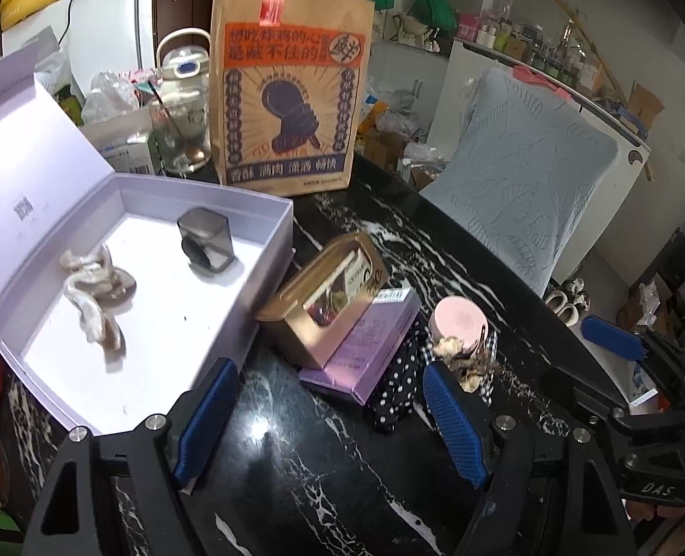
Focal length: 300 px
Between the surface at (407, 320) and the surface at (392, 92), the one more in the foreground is the surface at (407, 320).
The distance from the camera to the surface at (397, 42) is 1686 millimetres.
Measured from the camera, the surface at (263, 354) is 205 millimetres away.
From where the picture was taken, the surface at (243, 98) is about 222 millimetres away.
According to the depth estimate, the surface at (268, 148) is 273 millimetres from the camera.
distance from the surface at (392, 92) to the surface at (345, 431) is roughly 2201 millimetres
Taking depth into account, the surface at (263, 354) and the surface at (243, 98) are 225 millimetres apart.
